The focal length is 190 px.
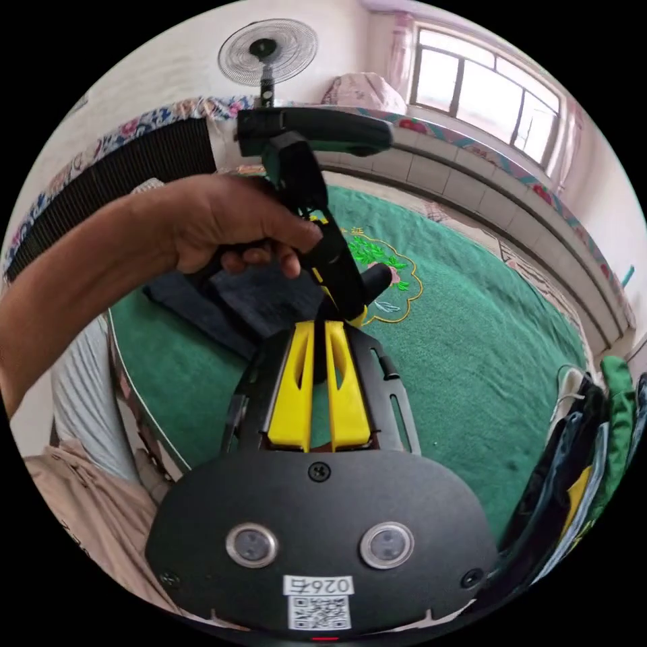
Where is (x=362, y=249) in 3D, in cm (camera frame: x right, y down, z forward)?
(9.2, -20.3, 46.3)

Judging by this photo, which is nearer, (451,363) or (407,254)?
(451,363)

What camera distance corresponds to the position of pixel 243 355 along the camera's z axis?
311mm

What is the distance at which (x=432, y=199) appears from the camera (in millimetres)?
1065

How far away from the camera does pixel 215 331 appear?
1.069ft

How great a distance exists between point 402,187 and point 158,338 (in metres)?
1.60

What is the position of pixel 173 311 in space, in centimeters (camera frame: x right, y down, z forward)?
(-33.6, -3.9, 33.9)

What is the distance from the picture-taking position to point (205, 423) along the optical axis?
0.25 m

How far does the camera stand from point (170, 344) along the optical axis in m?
0.30

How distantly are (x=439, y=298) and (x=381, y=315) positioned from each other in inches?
6.17

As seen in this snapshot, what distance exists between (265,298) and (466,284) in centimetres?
49.6

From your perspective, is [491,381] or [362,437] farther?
[491,381]

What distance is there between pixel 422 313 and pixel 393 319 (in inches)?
2.70

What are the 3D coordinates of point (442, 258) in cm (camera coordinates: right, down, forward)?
(33.1, -20.1, 46.9)

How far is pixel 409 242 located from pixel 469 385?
16.11 inches

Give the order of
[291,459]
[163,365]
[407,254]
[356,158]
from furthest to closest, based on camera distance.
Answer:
[356,158] > [407,254] > [163,365] > [291,459]

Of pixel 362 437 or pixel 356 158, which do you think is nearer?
pixel 362 437

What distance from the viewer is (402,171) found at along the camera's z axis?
103.7 cm

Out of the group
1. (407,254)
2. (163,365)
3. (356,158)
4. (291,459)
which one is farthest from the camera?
(356,158)

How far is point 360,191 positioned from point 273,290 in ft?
2.19

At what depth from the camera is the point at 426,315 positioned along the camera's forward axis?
362 mm

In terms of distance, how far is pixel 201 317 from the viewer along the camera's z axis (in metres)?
0.34

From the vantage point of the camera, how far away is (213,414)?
0.26 metres
